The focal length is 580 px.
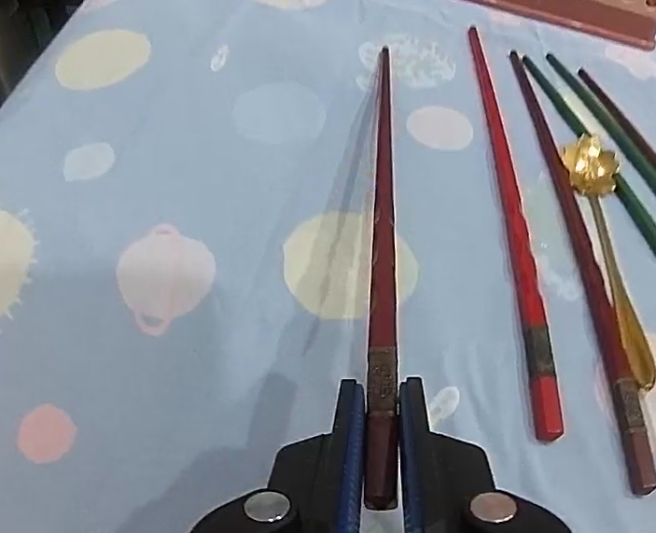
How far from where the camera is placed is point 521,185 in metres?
0.227

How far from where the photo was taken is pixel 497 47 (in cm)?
29.3

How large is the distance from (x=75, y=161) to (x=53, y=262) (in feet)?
0.174

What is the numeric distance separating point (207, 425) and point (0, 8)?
542 millimetres

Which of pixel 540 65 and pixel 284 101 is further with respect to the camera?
pixel 540 65

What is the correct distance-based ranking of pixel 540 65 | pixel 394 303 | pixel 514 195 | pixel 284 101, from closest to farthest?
pixel 394 303, pixel 514 195, pixel 284 101, pixel 540 65

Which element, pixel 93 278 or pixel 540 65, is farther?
pixel 540 65

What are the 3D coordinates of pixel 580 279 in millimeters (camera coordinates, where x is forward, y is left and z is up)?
(199, -94, -5)

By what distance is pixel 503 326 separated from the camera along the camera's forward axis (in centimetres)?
18.5

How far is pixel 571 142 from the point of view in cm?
24.8

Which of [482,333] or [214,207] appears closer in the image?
[482,333]

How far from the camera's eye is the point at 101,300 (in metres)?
0.182

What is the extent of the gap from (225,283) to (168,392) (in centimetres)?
4.3

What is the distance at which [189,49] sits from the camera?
0.272 m

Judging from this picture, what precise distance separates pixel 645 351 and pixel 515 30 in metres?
0.215

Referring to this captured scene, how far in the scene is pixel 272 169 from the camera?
0.223m

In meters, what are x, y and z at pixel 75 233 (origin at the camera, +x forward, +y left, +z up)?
(0.199, 0.094, 0.011)

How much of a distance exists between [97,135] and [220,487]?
6.27 inches

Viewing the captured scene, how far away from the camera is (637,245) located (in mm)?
211

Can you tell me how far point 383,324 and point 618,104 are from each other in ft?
0.667

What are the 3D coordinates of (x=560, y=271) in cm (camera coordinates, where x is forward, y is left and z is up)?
(20.2, -8.6, -0.2)

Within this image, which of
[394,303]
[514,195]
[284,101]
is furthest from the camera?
[284,101]

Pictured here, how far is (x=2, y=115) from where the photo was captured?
0.244 metres
